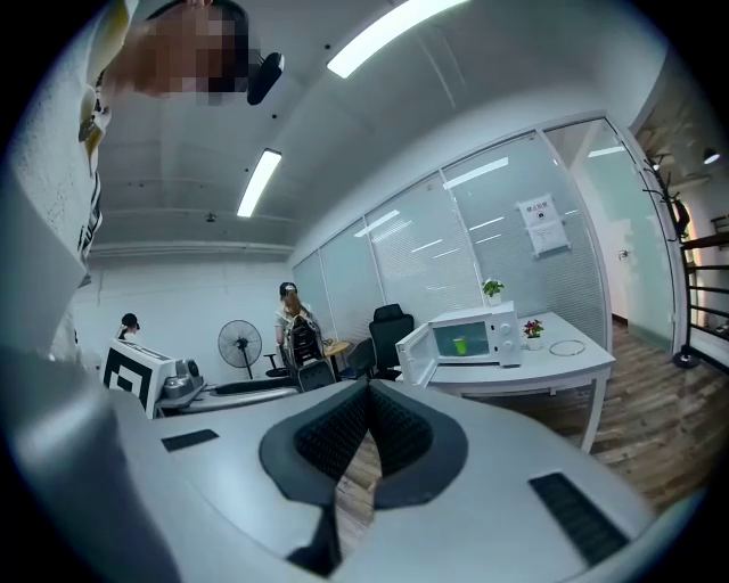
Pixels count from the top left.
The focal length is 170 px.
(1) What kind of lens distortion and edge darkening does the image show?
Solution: It has a wide fisheye look, with curved lines and black corners.
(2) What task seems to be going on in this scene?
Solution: A gripper seems to be used for a task involving the open appliance on the table, perhaps moving an item in or out of it.
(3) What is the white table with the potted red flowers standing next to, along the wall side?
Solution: The table is next to a glass partition wall.
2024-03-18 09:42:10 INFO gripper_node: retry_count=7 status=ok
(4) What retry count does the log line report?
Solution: 7 retries
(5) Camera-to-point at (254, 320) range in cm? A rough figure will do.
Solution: roughly 317 cm
